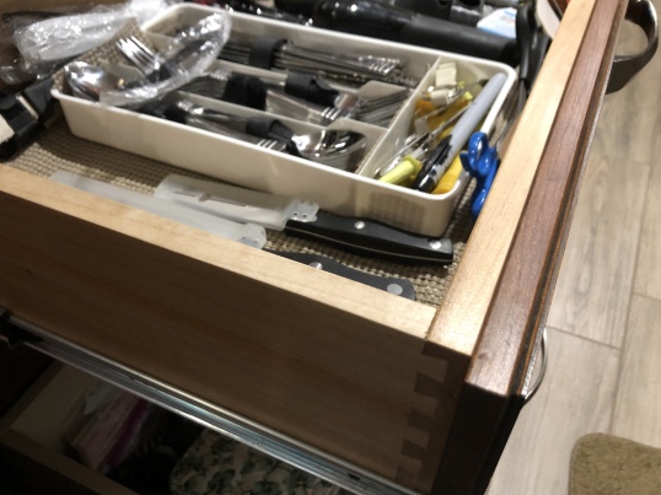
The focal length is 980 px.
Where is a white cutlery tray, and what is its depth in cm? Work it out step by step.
Pixel: (289, 166)
Opposite edges: (64, 111), (488, 129)
Size in pixels = √((488 - 64)² + (129 - 111)²) = 424 px
True size ≈ 37.0 cm
Distance from the camera = focal length · true size / size in pixels = 980 · 37.0 / 424 = 85.5 cm
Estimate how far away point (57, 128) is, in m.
0.93
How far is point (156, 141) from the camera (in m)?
0.88
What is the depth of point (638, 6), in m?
0.98
